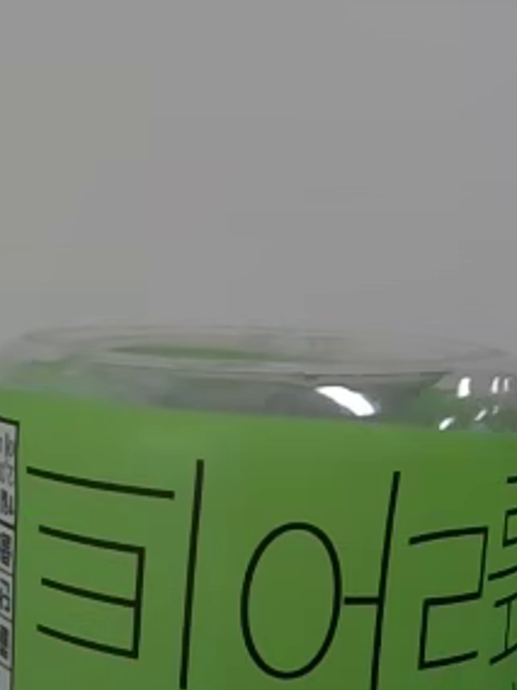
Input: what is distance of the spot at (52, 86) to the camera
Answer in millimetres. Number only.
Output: 251
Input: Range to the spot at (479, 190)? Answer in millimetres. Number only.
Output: 309
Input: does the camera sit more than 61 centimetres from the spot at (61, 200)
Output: no
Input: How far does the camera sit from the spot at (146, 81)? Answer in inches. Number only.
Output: 10.4
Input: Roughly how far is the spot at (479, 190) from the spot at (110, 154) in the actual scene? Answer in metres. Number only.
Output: 0.122
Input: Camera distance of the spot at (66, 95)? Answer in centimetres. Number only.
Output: 25.3
